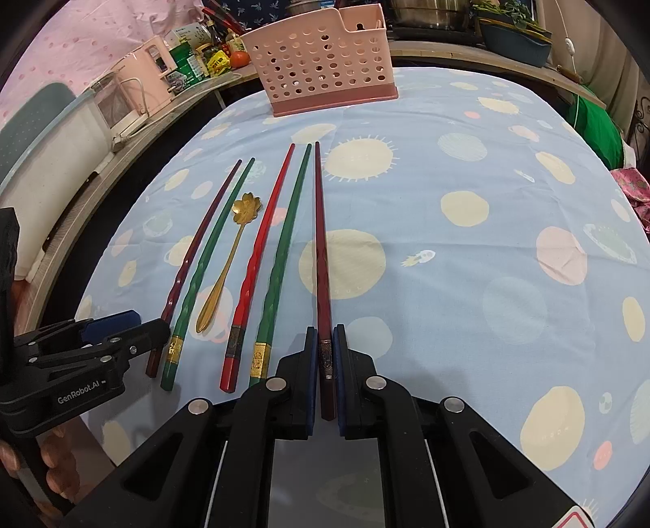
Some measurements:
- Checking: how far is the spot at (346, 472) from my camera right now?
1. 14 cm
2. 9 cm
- 2
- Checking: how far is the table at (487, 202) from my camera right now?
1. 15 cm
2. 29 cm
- 1
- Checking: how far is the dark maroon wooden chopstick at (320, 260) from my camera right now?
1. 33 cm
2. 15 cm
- 2
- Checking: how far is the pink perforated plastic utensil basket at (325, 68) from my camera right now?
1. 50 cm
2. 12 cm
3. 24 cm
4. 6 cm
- 3
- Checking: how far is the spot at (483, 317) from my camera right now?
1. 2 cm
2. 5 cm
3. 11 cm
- 3
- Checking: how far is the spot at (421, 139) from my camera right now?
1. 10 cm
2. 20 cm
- 2
